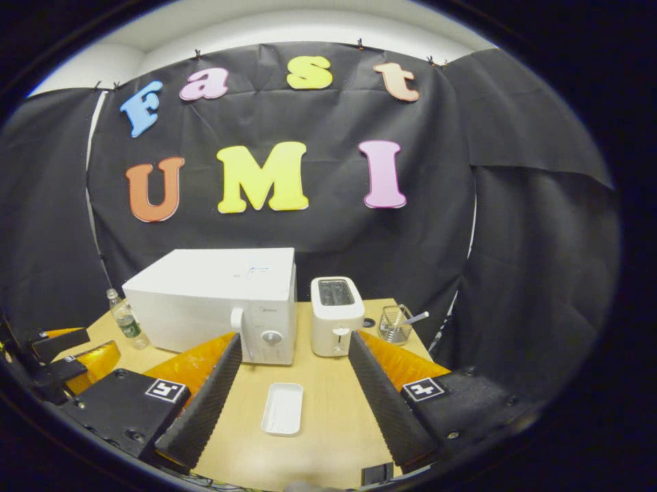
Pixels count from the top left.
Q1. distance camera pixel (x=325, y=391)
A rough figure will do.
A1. Pixel (x=325, y=391) sits about 15in away.

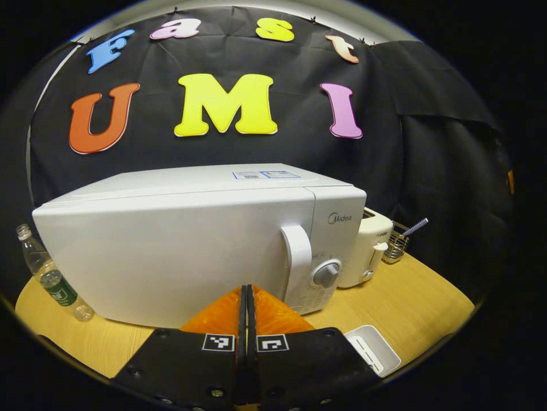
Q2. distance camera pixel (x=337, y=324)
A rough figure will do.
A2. Pixel (x=337, y=324) sits about 9in away.

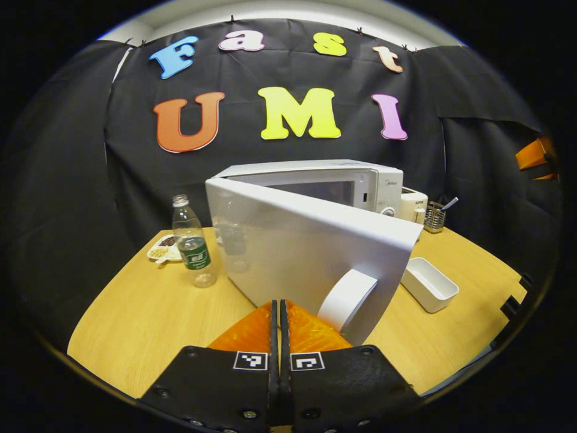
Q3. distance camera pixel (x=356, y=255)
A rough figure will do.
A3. Pixel (x=356, y=255) sits about 5in away.

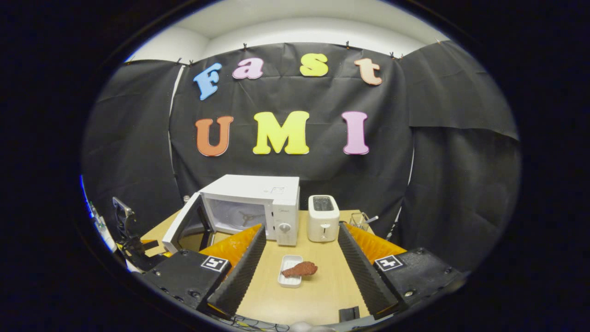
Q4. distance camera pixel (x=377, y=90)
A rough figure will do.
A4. Pixel (x=377, y=90) sits about 30in away.

